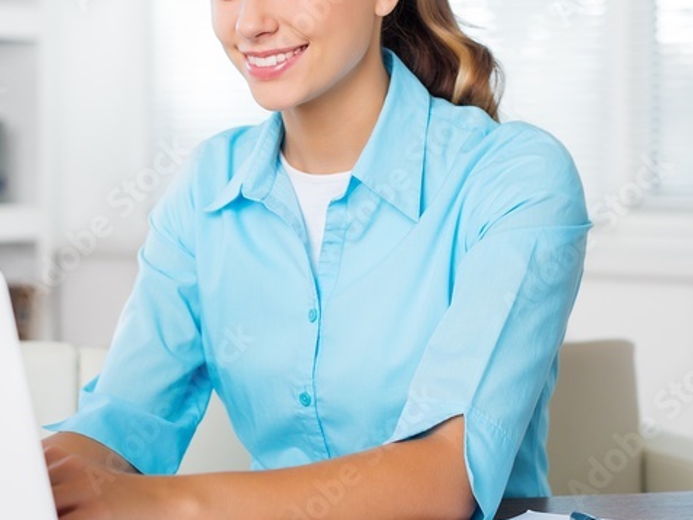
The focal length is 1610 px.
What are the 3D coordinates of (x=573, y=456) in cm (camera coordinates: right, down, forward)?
(32, 28, 231)

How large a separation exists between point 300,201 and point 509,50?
78.4 inches

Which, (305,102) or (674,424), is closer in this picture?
(305,102)

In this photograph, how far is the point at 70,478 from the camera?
3.87 feet

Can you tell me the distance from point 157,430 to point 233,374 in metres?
0.11

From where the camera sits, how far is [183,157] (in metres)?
4.51

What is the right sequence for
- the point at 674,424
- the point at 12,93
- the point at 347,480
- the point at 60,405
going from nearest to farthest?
1. the point at 347,480
2. the point at 60,405
3. the point at 674,424
4. the point at 12,93

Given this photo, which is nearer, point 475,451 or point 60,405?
point 475,451

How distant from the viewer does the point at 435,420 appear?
1405 millimetres

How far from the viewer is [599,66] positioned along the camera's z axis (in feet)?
11.6

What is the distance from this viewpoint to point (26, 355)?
2.07 meters

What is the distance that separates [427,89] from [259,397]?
0.43m

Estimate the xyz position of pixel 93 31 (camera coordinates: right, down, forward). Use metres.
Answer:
(-0.73, -0.66, 4.60)

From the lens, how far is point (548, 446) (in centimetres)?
229

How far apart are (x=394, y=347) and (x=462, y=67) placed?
1.24 feet

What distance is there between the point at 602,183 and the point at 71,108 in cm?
174

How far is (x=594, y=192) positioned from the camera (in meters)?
3.58

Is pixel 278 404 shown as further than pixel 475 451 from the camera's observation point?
Yes

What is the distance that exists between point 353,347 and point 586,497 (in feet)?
1.05

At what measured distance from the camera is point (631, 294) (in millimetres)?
3381

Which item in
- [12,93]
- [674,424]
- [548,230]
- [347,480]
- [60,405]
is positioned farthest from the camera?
[12,93]

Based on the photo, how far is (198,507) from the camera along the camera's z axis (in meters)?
1.23

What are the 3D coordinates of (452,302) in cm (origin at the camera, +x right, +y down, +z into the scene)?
(10, 4, 149)
